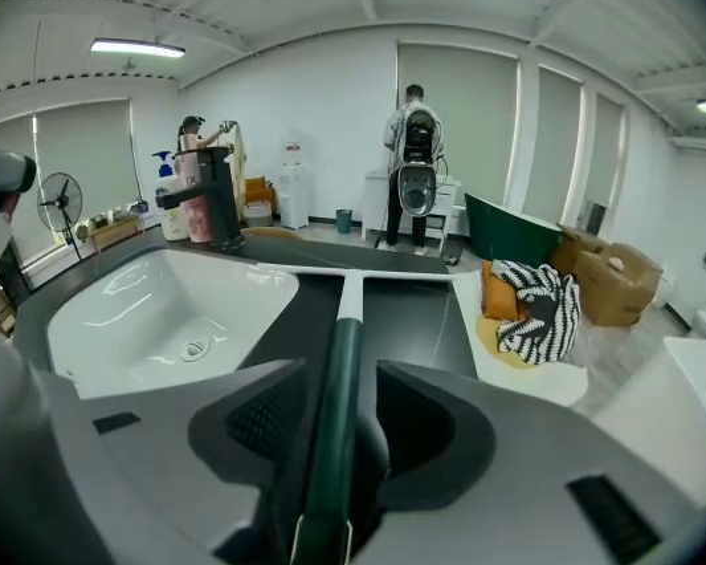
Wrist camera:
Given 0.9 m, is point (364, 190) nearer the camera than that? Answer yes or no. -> No
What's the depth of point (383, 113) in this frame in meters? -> 1.96 m
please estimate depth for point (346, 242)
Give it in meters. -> 2.32 m
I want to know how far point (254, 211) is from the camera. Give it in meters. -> 2.19 m
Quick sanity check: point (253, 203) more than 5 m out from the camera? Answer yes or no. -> No
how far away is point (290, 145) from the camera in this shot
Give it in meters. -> 2.10 m
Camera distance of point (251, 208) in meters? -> 2.15 m
